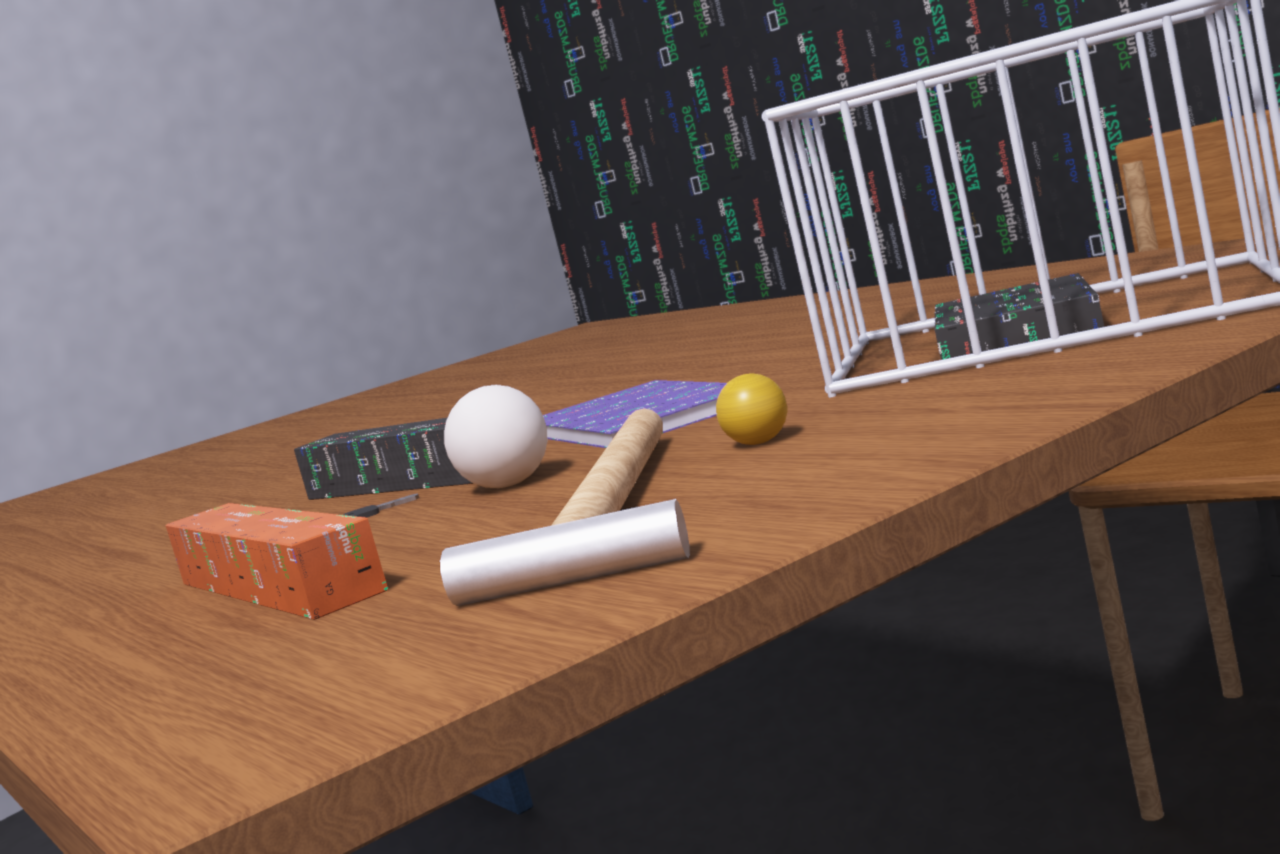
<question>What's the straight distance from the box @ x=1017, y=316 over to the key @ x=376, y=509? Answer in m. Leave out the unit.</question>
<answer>0.45</answer>
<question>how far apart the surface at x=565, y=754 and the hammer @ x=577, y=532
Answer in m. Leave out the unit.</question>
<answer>2.01</answer>
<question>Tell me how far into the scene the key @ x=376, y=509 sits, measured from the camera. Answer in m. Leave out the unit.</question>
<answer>0.93</answer>
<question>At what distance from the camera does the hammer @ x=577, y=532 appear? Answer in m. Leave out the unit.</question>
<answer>0.62</answer>
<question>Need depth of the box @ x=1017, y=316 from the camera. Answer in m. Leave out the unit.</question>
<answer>0.94</answer>
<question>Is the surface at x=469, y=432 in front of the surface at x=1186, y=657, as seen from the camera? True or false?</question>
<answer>True</answer>
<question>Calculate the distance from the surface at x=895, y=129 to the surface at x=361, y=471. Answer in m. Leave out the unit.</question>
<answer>2.91</answer>
